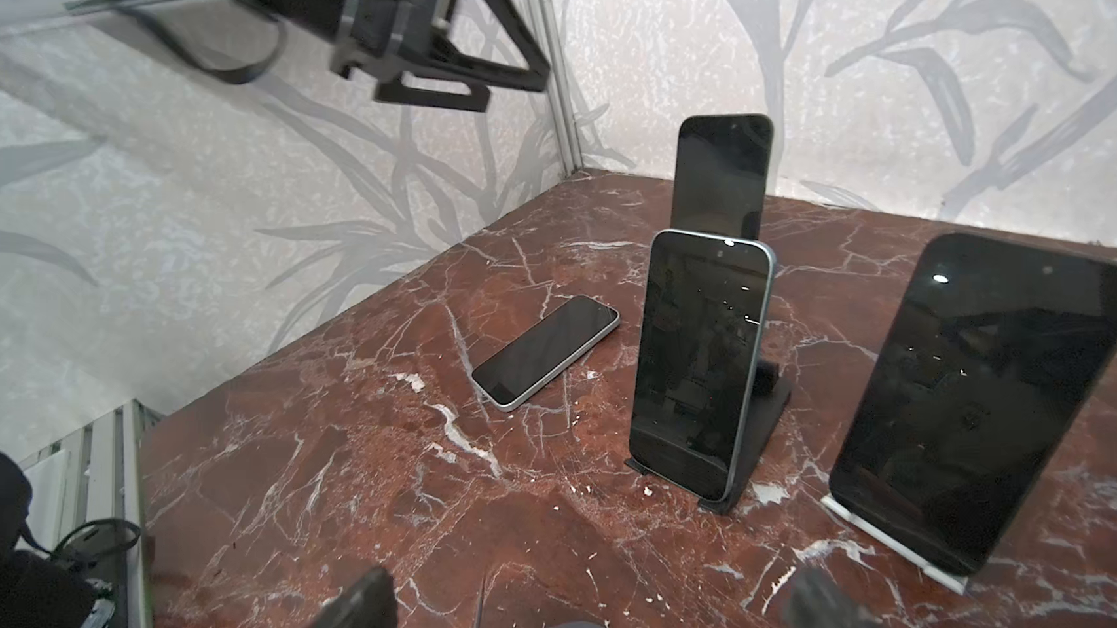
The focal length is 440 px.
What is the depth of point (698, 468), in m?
0.269
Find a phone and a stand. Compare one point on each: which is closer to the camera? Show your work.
Phone: pixel (1015, 317), depth ~ 18.8 cm
Stand: pixel (770, 387), depth ~ 33.6 cm
Comparison: 18.8 < 33.6
Closer: phone
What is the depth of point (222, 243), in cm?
55.2
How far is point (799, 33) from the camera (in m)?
0.501
